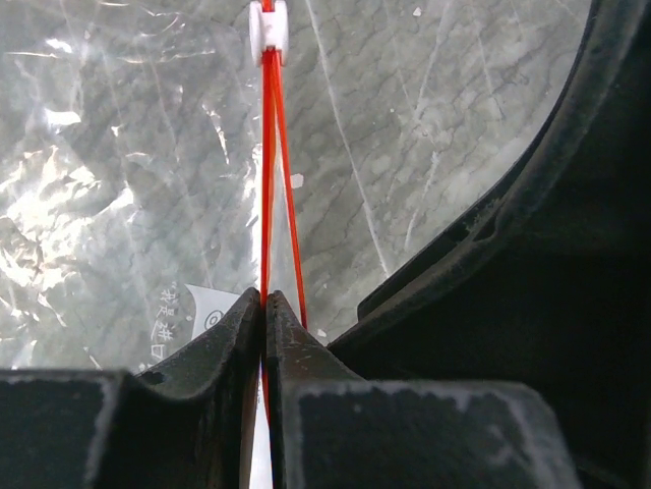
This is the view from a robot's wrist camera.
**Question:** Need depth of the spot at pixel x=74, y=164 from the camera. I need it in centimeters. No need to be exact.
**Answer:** 18 centimeters

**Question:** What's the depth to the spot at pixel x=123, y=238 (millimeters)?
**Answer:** 181 millimeters

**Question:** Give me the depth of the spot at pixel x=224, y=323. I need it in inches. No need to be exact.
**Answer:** 4 inches

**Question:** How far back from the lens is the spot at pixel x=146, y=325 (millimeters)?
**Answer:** 182 millimeters

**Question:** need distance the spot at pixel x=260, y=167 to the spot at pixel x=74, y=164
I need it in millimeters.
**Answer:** 80 millimeters

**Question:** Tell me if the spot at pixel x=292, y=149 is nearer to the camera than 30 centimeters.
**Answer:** Yes

